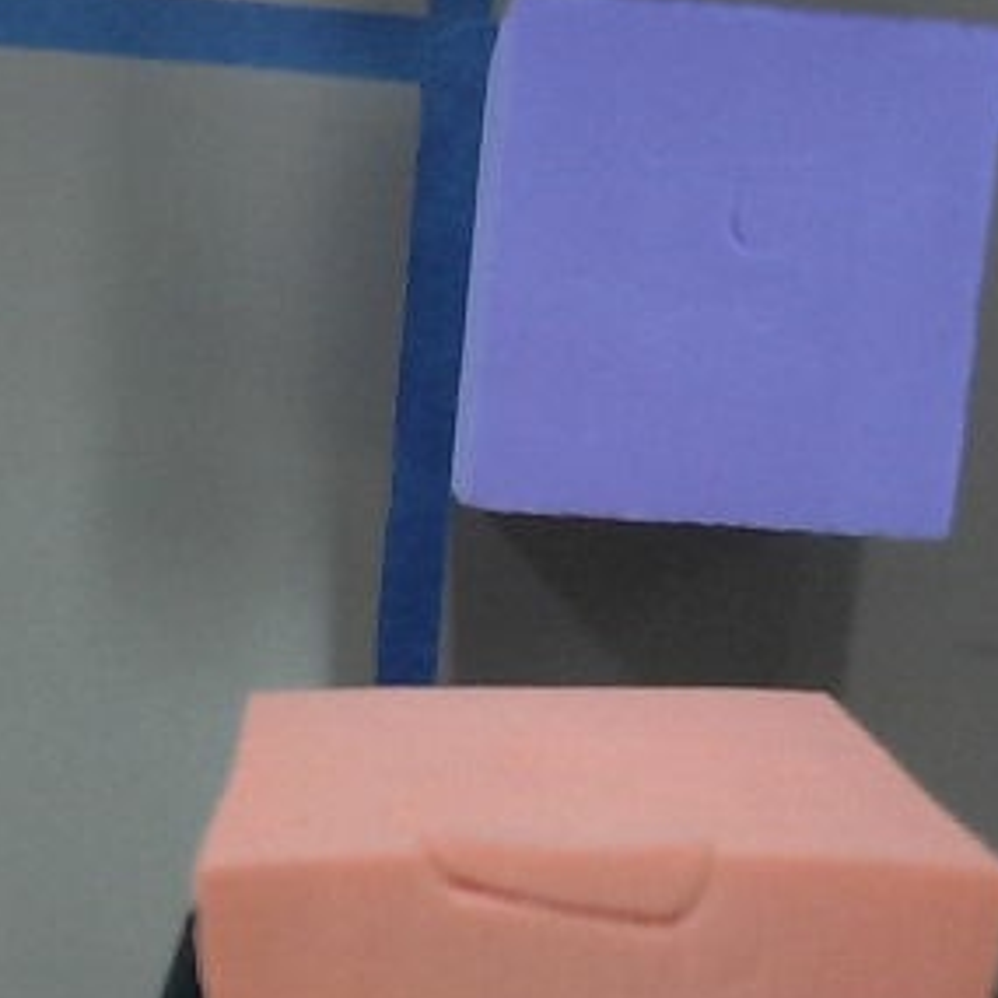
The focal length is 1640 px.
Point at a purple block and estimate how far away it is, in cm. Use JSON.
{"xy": [737, 197], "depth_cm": 19.1}
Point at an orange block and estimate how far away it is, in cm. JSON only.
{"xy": [597, 985], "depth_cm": 12.2}
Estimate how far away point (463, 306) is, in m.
0.252
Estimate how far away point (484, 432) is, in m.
0.193
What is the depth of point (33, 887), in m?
0.264
